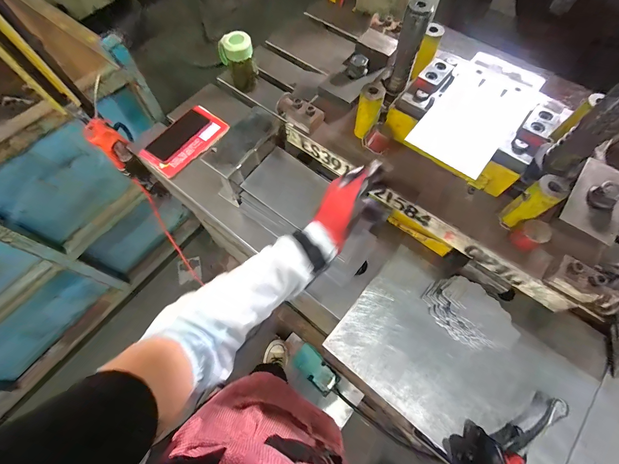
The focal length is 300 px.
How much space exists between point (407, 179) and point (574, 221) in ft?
0.870

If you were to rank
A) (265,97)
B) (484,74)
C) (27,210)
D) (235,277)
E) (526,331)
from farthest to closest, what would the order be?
(27,210) > (265,97) > (526,331) > (484,74) > (235,277)

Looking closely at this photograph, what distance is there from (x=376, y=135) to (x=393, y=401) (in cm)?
46.6

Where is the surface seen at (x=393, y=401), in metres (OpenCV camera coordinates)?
(0.144, 0.292, 0.509)

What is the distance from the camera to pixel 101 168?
1036mm

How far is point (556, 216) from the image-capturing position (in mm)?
490

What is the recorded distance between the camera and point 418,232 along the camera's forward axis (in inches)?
22.94

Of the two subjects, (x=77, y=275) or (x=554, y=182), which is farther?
(x=77, y=275)

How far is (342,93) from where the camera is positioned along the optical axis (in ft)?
1.963

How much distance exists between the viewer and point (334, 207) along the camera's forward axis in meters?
0.412

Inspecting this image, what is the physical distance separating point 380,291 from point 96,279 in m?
1.257

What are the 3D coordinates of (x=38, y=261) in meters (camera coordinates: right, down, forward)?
(-0.936, 0.102, 1.023)

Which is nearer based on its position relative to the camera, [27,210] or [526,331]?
[526,331]

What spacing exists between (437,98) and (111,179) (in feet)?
3.640

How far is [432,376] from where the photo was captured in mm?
521

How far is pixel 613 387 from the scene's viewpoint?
0.515 m

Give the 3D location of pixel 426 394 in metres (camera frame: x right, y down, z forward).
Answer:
(0.202, 0.280, 0.509)

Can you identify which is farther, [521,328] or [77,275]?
[77,275]

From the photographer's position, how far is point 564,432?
487 mm

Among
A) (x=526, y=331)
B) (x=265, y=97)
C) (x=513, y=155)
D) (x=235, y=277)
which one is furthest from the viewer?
(x=265, y=97)

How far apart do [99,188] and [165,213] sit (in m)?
0.423

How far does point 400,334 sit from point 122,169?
821mm

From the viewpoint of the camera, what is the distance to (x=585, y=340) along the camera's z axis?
1.785 feet
